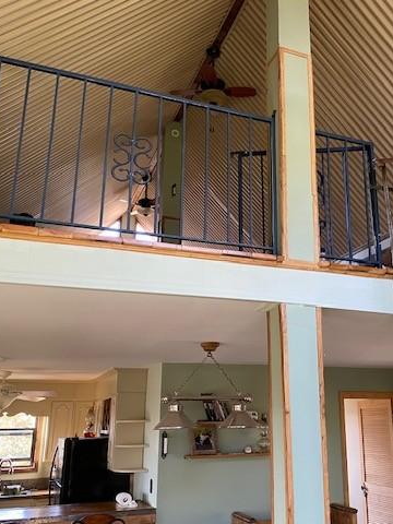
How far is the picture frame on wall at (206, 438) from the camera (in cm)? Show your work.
Edge pixels: (205, 425), (205, 455)
True size: about 32.9 cm
Size in pixels = 455 - 425 = 30 px
Focal length: about 530 px
Depth = focal length * true size / size in pixels = 530 * 32.9 / 30 = 581.2 cm
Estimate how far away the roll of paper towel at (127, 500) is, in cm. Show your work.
Edge pixels: (115, 503), (137, 503)
True size: about 24.3 cm
Size in pixels = 137 - 115 = 22 px
Depth = focal length * true size / size in pixels = 530 * 24.3 / 22 = 585.4 cm
